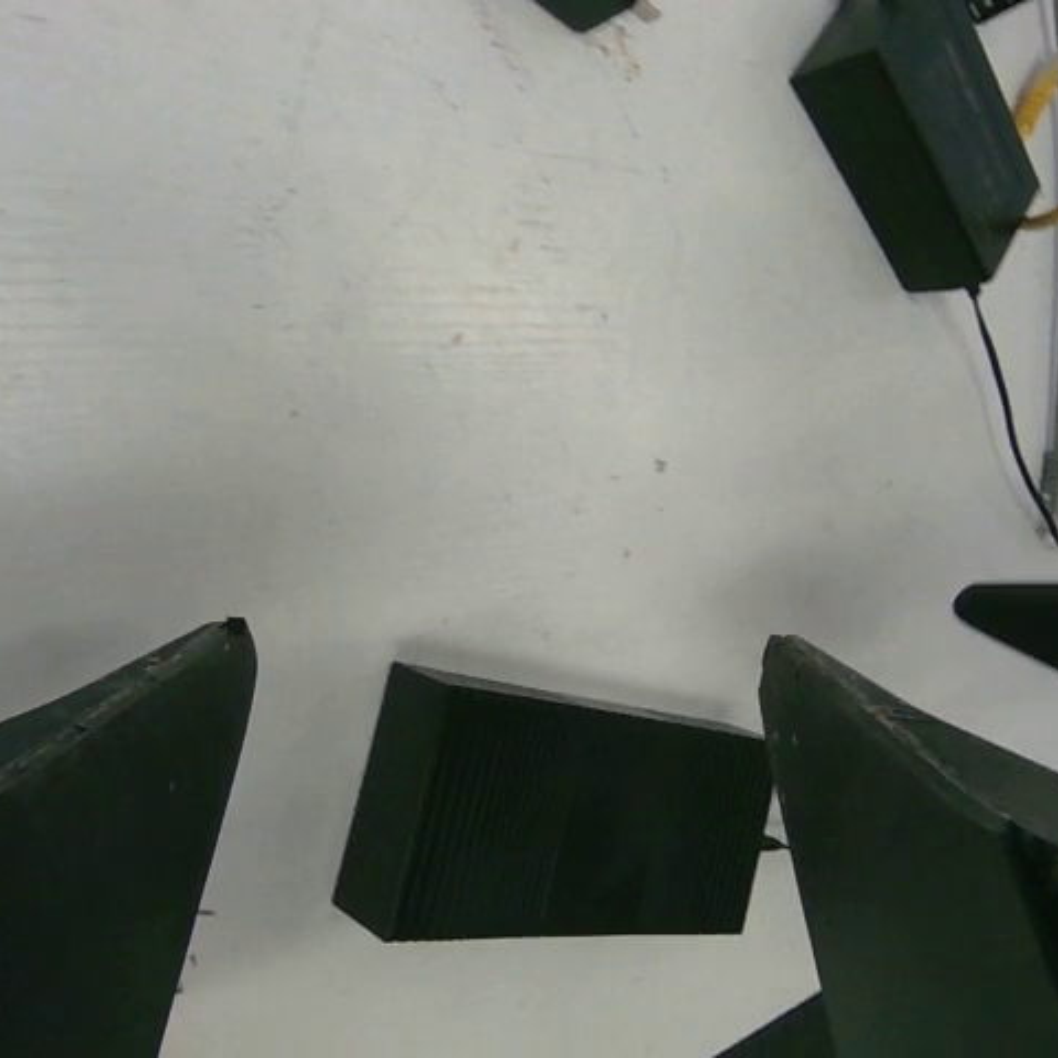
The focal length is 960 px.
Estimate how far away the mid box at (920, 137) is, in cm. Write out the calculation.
Real size ≈ 6.6 cm
Edge pixels: (845, 180), (1001, 93)
Size in the image = √((1001 - 845)² + (180 - 93)²) = 179 px
Depth = focal length × real size / size in the image = 960 × 6.6 / 179 = 35.4 cm
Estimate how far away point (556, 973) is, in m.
0.303
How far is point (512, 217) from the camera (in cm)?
27.1
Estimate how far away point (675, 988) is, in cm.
33.8
